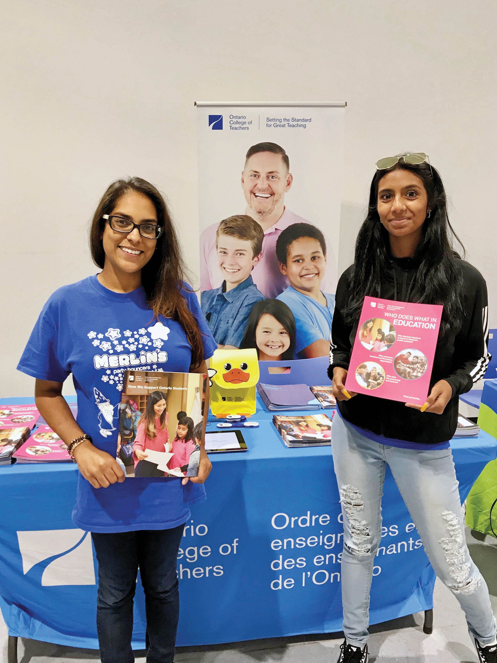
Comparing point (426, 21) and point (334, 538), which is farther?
point (426, 21)

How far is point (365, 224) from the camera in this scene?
1284mm

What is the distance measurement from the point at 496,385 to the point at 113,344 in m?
1.96

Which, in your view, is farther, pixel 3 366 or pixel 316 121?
pixel 3 366

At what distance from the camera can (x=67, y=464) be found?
4.61ft

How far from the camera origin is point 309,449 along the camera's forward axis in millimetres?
1511

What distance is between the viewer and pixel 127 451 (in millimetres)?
1009

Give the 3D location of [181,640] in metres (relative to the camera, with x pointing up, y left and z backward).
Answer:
(-1.12, 0.24, -1.55)

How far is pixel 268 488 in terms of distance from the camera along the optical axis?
4.85ft

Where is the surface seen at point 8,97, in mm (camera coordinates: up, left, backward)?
(1607, 1643, -2878)

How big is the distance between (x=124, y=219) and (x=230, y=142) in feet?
6.43

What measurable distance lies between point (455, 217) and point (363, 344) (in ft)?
9.25

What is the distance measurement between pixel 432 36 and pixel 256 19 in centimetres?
132

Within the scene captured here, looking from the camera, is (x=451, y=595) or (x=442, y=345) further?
(x=451, y=595)

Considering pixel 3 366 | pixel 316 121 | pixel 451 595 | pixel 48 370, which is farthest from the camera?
pixel 3 366

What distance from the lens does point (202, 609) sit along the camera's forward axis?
1.53 meters

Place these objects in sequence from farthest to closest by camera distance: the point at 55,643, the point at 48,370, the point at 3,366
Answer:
1. the point at 3,366
2. the point at 55,643
3. the point at 48,370

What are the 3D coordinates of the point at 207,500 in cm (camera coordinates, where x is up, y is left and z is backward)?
(-57, 14, -144)

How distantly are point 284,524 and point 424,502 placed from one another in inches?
20.6

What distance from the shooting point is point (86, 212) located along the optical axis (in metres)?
3.09

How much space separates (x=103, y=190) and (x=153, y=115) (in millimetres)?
641

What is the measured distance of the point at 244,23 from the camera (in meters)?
2.94

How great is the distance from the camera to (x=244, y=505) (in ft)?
4.84
